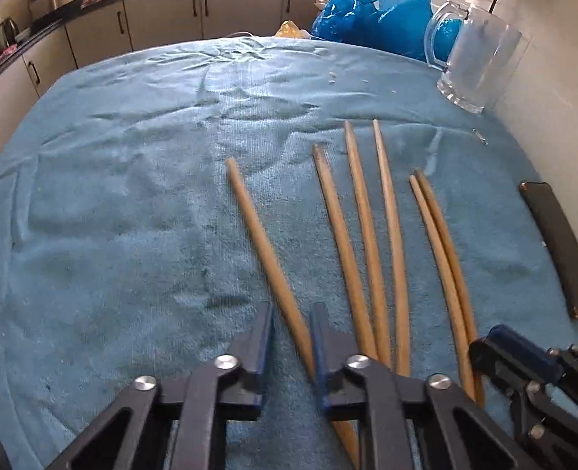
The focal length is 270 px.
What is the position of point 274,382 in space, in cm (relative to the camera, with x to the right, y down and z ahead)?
(-0.7, 6.9, 11.2)

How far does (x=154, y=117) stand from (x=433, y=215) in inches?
9.51

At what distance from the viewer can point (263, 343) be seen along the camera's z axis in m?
0.090

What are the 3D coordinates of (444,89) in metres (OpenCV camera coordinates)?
(0.220, -0.208, 0.291)

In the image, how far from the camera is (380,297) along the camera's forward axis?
0.133 metres

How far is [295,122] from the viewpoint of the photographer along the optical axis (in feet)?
0.676

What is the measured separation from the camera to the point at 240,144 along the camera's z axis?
0.186 meters

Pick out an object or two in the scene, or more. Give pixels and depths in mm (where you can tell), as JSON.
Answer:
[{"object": "blue towel", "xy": [112, 194], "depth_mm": 155}, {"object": "dark phone", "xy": [560, 246]}]

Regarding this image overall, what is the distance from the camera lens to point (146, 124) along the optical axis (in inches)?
7.60

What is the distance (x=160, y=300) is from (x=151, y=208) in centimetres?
6.1

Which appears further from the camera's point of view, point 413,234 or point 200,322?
point 413,234

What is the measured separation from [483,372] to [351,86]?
0.284m

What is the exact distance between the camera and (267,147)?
187 mm

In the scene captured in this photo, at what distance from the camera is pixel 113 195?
0.155m

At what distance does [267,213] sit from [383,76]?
261 millimetres

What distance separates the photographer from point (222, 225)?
5.96 inches

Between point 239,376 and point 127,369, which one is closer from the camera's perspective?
point 239,376

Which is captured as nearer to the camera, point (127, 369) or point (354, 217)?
point (127, 369)
